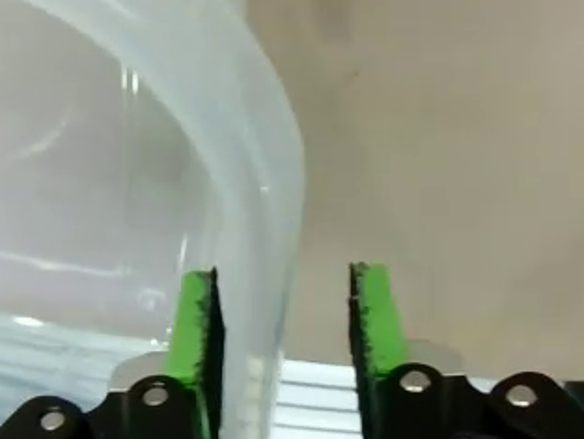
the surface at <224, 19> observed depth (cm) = 18
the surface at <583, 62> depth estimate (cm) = 19
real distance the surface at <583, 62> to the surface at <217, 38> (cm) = 11
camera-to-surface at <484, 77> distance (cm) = 19
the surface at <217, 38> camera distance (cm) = 18
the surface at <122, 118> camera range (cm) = 20
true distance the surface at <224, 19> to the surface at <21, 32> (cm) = 6
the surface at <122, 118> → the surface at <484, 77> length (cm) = 11
